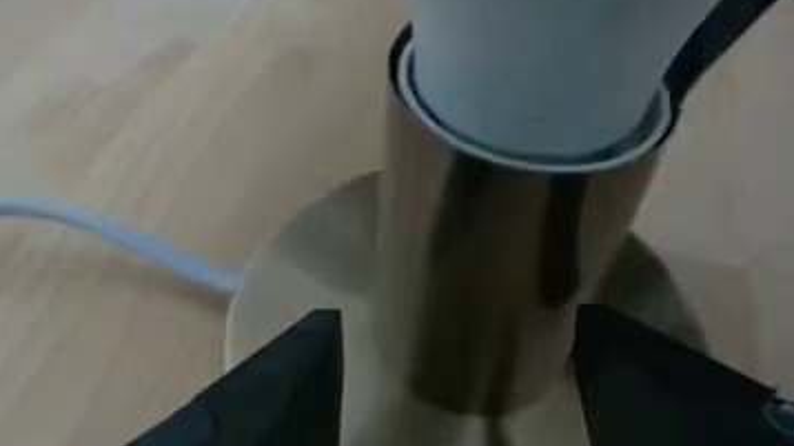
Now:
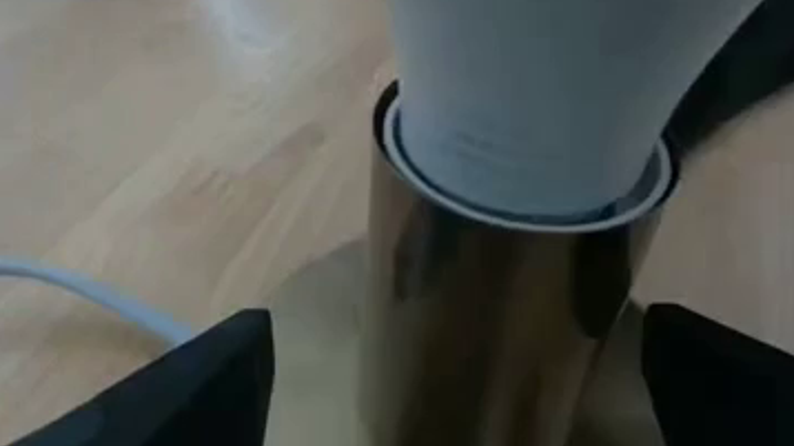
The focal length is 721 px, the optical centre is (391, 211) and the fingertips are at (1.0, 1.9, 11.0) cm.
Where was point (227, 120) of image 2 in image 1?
[98, 37]
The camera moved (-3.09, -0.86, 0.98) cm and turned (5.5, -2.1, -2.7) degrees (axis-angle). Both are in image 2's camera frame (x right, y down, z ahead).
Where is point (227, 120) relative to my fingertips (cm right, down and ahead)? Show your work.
In image 1: (98, 37)
Lens distortion: small
Corrected for the turn = (98, 37) rotated by (-5.5, 2.1, 2.7) degrees = (140, 98)
Shift in x = 140 - 227 = -87 px
Pixels from centre = 140 - 391 = -251 px
Depth = (focal length · move right - pixels from centre · move ahead) / shift = (721 · (-3.09) - (-251) · 0.98) / (-87) = (-2227.89 - (-245.98)) / (-87) = -1981.91 / (-87) = 22.8 cm
Right of the camera = (x - centre x) · depth / focal length = (227 - 391) · 22.8 / 721 = -5.2 cm
Down from the camera = (y - centre y) · depth / focal length = (120 - 211) · 22.8 / 721 = -2.9 cm
From the fingertips = (right, down, depth) - fingertips = (-5.2, -2.9, 22.8) - (1.0, 1.9, 11.0) = (-6.2, -4.8, 11.8) cm
Between the fingers? no
